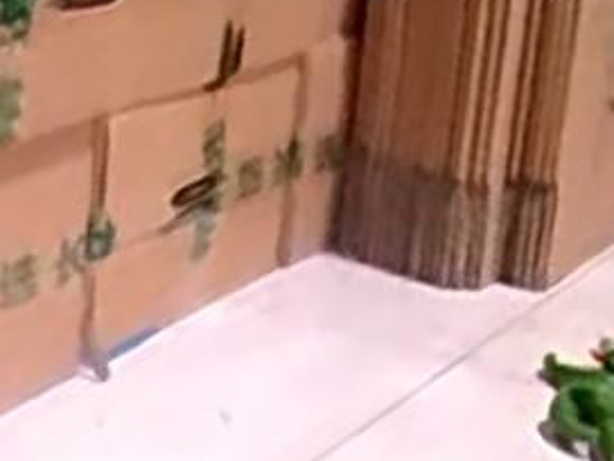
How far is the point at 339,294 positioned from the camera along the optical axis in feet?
4.56

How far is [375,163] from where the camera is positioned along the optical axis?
56.88 inches

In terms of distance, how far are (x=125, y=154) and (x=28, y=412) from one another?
0.18 metres

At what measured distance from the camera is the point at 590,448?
113.5 centimetres

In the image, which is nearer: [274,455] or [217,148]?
[274,455]

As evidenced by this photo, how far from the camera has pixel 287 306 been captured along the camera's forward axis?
1.36 metres

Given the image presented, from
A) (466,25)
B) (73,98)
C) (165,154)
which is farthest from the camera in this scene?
(466,25)

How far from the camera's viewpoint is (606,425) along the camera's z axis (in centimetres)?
115.7

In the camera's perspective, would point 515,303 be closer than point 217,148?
No

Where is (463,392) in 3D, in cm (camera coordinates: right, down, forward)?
(11.4, 11.7, 125.2)

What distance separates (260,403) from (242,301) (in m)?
0.16

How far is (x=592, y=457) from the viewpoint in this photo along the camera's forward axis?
1.13 m

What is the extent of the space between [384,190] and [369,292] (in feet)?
0.31

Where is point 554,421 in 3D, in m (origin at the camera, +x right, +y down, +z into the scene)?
(0.170, 0.131, 1.182)

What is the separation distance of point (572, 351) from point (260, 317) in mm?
239

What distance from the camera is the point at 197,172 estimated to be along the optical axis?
1.25m

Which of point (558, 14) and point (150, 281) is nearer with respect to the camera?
point (150, 281)

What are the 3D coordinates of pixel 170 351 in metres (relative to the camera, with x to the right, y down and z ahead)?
(-0.097, 0.086, 1.237)

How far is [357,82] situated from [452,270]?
0.578 ft

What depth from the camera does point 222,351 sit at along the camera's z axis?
1.26m

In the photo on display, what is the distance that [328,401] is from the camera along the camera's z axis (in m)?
1.24

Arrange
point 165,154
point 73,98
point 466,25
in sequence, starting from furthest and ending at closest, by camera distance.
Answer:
1. point 466,25
2. point 165,154
3. point 73,98

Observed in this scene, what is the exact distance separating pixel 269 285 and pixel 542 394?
0.846 feet
